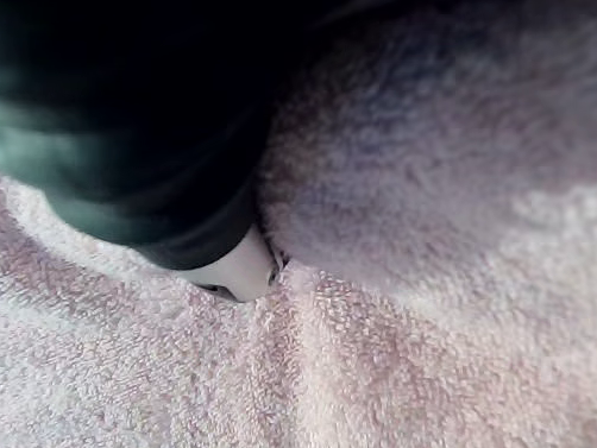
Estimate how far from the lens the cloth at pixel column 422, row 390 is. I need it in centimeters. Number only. 9.6
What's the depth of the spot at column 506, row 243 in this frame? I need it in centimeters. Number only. 7.9
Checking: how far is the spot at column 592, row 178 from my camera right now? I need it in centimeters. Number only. 6.4
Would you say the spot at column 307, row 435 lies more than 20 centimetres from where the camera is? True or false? false
